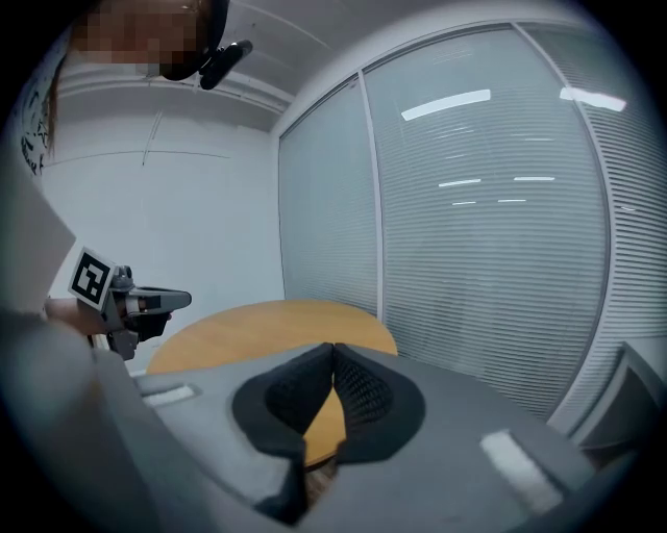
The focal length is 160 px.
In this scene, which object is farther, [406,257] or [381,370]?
[406,257]

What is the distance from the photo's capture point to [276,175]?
1503 millimetres

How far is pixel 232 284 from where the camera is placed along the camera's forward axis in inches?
53.36

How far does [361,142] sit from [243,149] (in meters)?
1.425

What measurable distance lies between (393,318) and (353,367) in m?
0.812

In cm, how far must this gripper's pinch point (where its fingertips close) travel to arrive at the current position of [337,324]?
64.2

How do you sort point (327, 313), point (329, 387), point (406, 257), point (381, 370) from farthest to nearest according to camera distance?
point (327, 313) → point (406, 257) → point (329, 387) → point (381, 370)

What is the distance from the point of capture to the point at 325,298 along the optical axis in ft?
3.791

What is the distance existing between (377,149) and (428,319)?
0.933m

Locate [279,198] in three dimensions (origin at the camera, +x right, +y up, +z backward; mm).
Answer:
(-568, 682, -1507)

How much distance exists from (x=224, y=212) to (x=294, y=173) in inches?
30.46

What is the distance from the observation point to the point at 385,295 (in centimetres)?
82.4

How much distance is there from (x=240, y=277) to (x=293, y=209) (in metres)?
0.828

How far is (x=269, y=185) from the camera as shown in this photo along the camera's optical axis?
1.572 m

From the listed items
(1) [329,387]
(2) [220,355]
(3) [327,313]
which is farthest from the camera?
(3) [327,313]

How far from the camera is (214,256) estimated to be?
125.4 cm

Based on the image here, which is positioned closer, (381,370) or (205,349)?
(381,370)

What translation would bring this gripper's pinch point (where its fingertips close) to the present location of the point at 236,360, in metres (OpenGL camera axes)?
(-0.320, -0.267, -0.316)

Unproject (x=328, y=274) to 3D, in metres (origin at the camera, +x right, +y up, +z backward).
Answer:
(-0.043, -0.072, -1.112)

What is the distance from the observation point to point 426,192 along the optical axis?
620 mm

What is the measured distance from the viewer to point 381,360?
0.262ft

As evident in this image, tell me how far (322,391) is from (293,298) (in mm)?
1471

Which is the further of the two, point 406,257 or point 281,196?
point 281,196

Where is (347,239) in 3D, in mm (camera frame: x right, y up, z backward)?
(78, 150, -964)

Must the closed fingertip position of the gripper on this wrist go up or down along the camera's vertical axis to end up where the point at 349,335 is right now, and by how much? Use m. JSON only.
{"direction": "down", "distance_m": 0.235}

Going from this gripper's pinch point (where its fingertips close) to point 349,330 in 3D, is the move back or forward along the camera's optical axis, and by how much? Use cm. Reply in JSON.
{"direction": "forward", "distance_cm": 53.4}

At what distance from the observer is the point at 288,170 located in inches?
54.12
